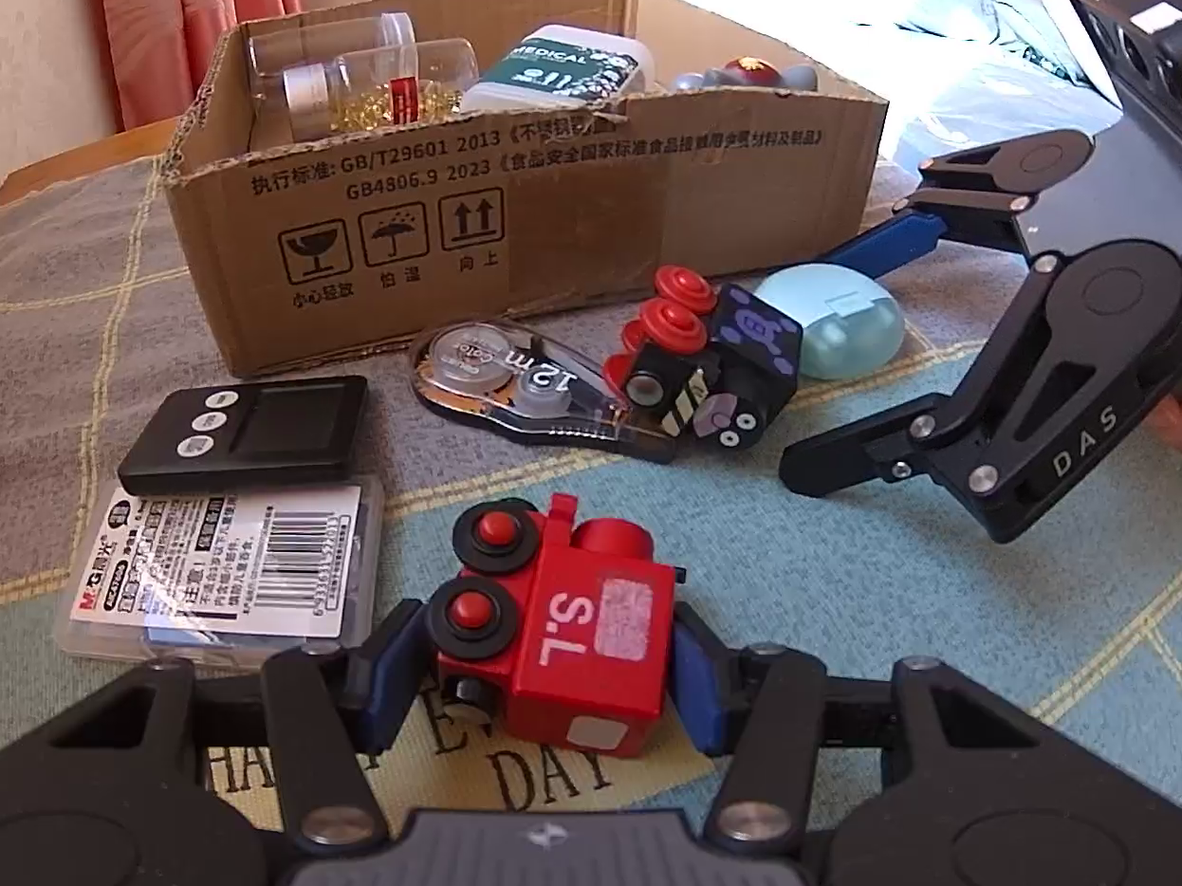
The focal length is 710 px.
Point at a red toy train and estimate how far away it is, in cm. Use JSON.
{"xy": [551, 627], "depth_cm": 13.1}
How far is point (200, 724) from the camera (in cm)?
8.5
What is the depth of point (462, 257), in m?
0.216
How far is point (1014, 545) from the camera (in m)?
0.182
